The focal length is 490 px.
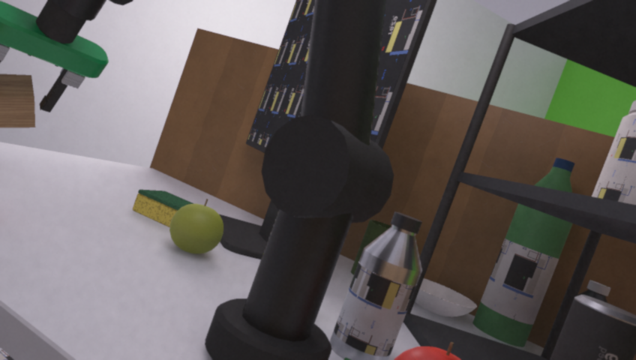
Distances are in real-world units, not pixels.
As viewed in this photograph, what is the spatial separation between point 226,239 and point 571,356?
0.51 metres

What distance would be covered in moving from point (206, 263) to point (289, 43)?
574 mm

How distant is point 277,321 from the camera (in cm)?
39.0

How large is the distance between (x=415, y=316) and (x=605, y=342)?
0.33 metres

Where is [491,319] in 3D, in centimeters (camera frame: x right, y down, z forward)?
(28.3, 22.7, 80.3)

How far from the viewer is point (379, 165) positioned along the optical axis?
1.332 ft

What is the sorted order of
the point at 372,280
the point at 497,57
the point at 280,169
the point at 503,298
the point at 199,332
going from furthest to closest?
the point at 503,298 > the point at 497,57 > the point at 372,280 > the point at 199,332 > the point at 280,169

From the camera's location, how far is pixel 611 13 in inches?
20.44

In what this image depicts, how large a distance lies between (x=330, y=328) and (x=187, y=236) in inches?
8.51

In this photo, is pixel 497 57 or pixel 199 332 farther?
pixel 497 57

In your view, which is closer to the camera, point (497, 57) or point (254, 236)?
point (497, 57)

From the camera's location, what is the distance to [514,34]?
674mm

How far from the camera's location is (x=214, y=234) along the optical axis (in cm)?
64.4

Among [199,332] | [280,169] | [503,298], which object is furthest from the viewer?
[503,298]

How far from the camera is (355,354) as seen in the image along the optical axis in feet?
1.59

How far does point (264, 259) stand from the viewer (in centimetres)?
40.5

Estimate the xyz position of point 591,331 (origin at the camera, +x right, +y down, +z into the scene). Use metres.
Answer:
(0.214, 0.119, 0.385)

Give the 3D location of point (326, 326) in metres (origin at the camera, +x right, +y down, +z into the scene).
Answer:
(0.010, 0.169, 0.566)

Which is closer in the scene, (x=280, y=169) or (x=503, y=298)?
(x=280, y=169)

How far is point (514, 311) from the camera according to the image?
31.01 inches

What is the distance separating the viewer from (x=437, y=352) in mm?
381

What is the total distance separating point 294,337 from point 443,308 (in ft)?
1.50

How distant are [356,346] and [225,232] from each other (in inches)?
15.10
